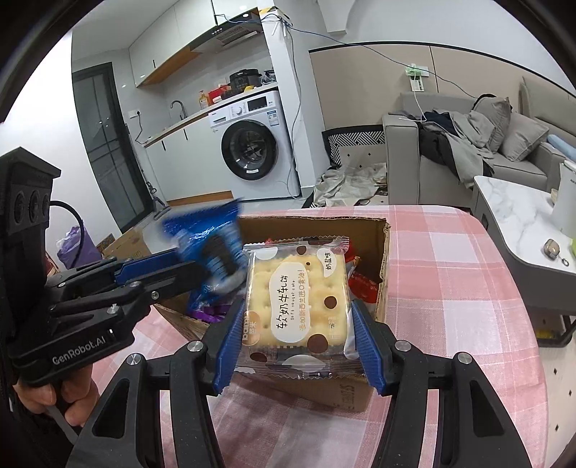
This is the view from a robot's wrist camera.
Going straight from the surface at (221,68) to the cracker packet at (298,291) covers 114.2 inches.
The z-distance from the camera to the surface at (437,127) is 42.4 inches.
Between the surface at (221,68) and the surface at (444,229), the object deeper in the scene is the surface at (221,68).
In this photo, of the surface at (462,302) and the cracker packet at (298,291), the more distant one is the surface at (462,302).
Looking at the surface at (223,191) and the surface at (474,250), the camera sits closer to the surface at (474,250).
A straight line from the surface at (223,191) to the surface at (437,127) would be 79.4 inches long.
From the lens, the surface at (343,166) is about 86.3 inches away.
